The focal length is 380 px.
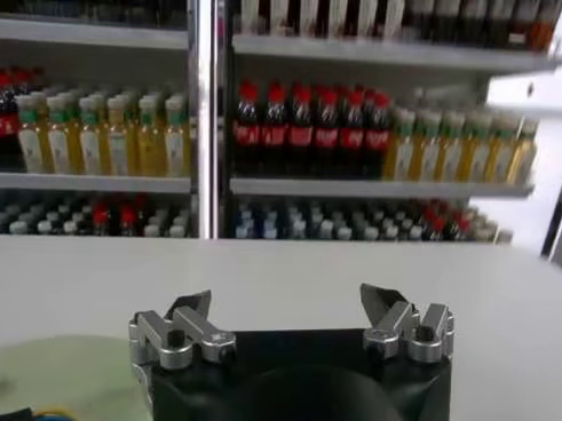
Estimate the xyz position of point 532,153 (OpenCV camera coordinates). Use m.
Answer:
(0.725, -0.163, 1.090)

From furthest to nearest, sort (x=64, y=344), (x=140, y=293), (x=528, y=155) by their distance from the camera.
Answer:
(x=528, y=155) > (x=140, y=293) > (x=64, y=344)

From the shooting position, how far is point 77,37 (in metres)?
0.885

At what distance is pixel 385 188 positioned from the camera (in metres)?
1.051

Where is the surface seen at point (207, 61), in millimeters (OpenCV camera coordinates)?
(-157, -318, 810)

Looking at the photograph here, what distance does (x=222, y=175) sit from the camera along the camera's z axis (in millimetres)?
926

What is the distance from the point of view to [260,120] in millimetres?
1011

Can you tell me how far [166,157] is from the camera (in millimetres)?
1003

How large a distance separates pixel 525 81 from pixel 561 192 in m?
0.577

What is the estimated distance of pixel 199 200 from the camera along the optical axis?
0.916m

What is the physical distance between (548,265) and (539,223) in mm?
1519

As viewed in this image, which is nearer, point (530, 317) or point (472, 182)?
point (530, 317)

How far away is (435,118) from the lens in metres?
1.037

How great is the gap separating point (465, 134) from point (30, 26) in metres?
1.134

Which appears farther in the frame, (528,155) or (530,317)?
(528,155)

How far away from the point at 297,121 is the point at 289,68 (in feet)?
1.090

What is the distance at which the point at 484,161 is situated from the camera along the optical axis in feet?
3.539

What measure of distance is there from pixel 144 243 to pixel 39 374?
0.219 m

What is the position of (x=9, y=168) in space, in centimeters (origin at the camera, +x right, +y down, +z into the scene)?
(-70.3, -10.8, 97.1)

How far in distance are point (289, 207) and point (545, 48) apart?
0.839 meters

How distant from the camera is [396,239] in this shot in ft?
3.728

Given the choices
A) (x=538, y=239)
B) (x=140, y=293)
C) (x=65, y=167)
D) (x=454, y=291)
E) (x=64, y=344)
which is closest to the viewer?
(x=64, y=344)

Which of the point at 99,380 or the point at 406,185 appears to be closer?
the point at 99,380
